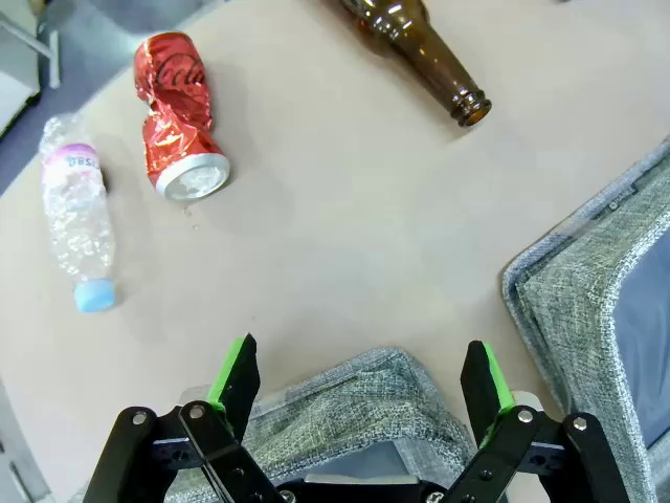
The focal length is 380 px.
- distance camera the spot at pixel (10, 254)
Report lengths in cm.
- 30.5 centimeters
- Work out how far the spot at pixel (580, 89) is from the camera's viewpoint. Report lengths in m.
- 0.229 meters
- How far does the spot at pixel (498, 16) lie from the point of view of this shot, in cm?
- 24.3 centimeters
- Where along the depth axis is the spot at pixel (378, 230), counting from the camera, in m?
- 0.245 meters
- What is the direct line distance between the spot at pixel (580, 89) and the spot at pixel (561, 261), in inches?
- 6.1 inches
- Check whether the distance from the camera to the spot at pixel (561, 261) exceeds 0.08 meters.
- Yes
